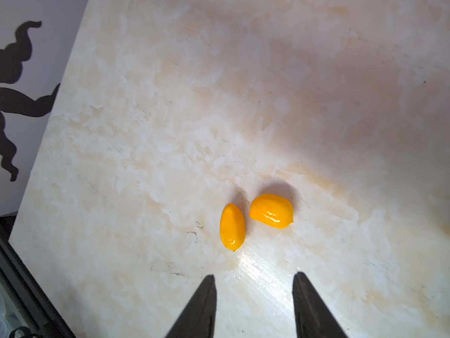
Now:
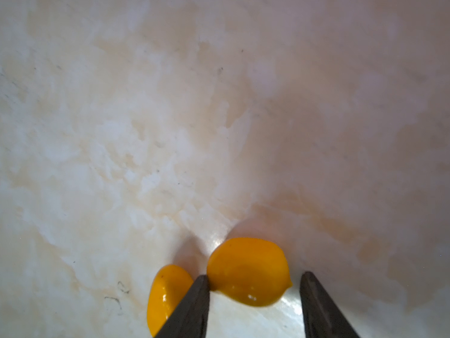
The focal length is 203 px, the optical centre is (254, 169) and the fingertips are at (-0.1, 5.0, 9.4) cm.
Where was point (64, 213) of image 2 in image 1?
[166, 182]
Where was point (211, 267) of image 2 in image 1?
[253, 207]
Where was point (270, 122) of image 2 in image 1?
[285, 127]
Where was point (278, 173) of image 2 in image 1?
[289, 153]
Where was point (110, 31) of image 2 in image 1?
[201, 83]
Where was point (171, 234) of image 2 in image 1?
[230, 190]
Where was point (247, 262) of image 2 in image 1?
[272, 204]
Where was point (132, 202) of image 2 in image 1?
[207, 173]
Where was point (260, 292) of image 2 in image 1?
[280, 220]
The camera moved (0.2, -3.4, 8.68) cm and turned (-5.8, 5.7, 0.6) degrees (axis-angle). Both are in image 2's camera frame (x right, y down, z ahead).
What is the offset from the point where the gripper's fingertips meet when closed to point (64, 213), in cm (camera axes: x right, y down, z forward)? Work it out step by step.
Match in image 1: (166, 182)
Lens distortion: small
Without the rotation = (166, 182) rotated by (5.8, -5.7, -0.6) degrees = (141, 163)
Disparity in x = 141 - 64 = 77 px
Pixels from centre = 141 - 254 = -113 px
Depth = (focal length * move right - pixels from centre * move ahead) / disparity = (203 * 0.2 - (-113) * 8.68) / 77 = (40.6 - (-980.84)) / 77 = 1021.44 / 77 = 13.3 cm
Right of the camera ≈ -12.5 cm
Down from the camera ≈ 2.7 cm
Offset = (right, down, depth) - fingertips = (-12.5, 2.7, 13.3) - (-0.1, 5.0, 9.4) = (-12.4, -2.3, 3.9) cm
Would closing now pinch that exact spot? no
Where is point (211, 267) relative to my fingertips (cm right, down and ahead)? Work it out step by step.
Match in image 1: (253, 207)
Lens distortion: small
Without the rotation = (253, 207) rotated by (5.8, -5.7, -0.6) degrees = (233, 186)
Disparity in y = 186 - 267 = -81 px
Pixels from centre = 186 - 169 = 17 px
Depth = (focal length * move down - pixels from centre * move ahead) / disparity = (203 * (-3.4) - 17 * 8.68) / (-81) = (-690.2 - 147.56) / (-81) = -837.76 / (-81) = 10.3 cm
Right of the camera ≈ -2.2 cm
Down from the camera ≈ 4.7 cm
Offset = (right, down, depth) - fingertips = (-2.2, 4.7, 10.3) - (-0.1, 5.0, 9.4) = (-2.1, -0.3, 0.9) cm
Would closing now pinch that exact spot? maybe
